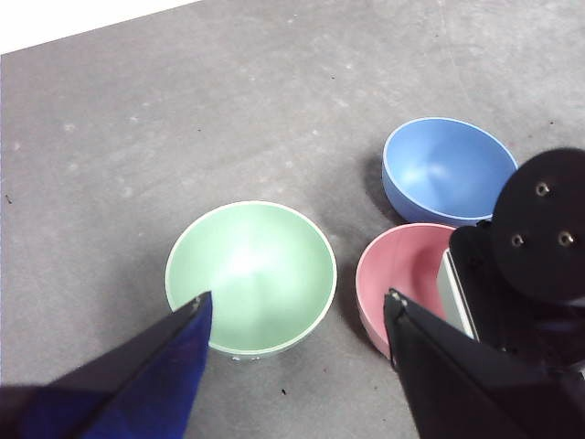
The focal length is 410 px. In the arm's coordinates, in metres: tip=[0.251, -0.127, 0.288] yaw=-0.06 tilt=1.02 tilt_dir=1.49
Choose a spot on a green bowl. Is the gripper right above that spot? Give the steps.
Green bowl: at (251, 275)
Going straight down, the gripper lands: below the picture
Gap right in the picture ~ -0.040 m
Gap up in the picture ~ 0.161 m
Picture right, in the arm's axes = (cos(yaw), sin(yaw)) = (cos(-0.06), sin(-0.06)) = (0.998, -0.060)
Picture up, in the arm's axes = (-sin(yaw), cos(yaw)) = (0.060, 0.998)
Move = gap right * picture right + gap up * picture up = -0.040 * (0.998, -0.060) + 0.161 * (0.060, 0.998) = (-0.030, 0.163) m
Goal = tip + move = (0.251, -0.127) + (-0.030, 0.163) = (0.221, 0.036) m
Length of the move = sqrt((-0.030)**2 + 0.163**2) = 0.166 m
Lined up (within 0.02 m)? 0.166 >= 0.02, so no
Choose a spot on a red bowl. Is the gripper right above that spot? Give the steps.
Red bowl: at (402, 275)
Going straight down, the gripper lands: below the picture
Gap right in the picture ~ 0.121 m
Gap up in the picture ~ 0.167 m
Picture right, in the arm's axes = (cos(yaw), sin(yaw)) = (cos(-0.06), sin(-0.06)) = (0.998, -0.060)
Picture up, in the arm's axes = (-sin(yaw), cos(yaw)) = (0.060, 0.998)
Move = gap right * picture right + gap up * picture up = 0.121 * (0.998, -0.060) + 0.167 * (0.060, 0.998) = (0.131, 0.159) m
Goal = tip + move = (0.251, -0.127) + (0.131, 0.159) = (0.382, 0.032) m
Length of the move = sqrt(0.131**2 + 0.159**2) = 0.206 m
Lined up (within 0.02 m)? 0.206 >= 0.02, so no
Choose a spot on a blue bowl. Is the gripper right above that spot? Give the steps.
Blue bowl: at (448, 168)
Going straight down, the gripper lands: below the picture
Gap right in the picture ~ 0.199 m
Gap up in the picture ~ 0.313 m
Picture right, in the arm's axes = (cos(yaw), sin(yaw)) = (cos(-0.06), sin(-0.06)) = (0.998, -0.060)
Picture up, in the arm's axes = (-sin(yaw), cos(yaw)) = (0.060, 0.998)
Move = gap right * picture right + gap up * picture up = 0.199 * (0.998, -0.060) + 0.313 * (0.060, 0.998) = (0.217, 0.300) m
Goal = tip + move = (0.251, -0.127) + (0.217, 0.300) = (0.468, 0.173) m
Length of the move = sqrt(0.217**2 + 0.300**2) = 0.370 m
Lined up (within 0.02 m)? 0.370 >= 0.02, so no
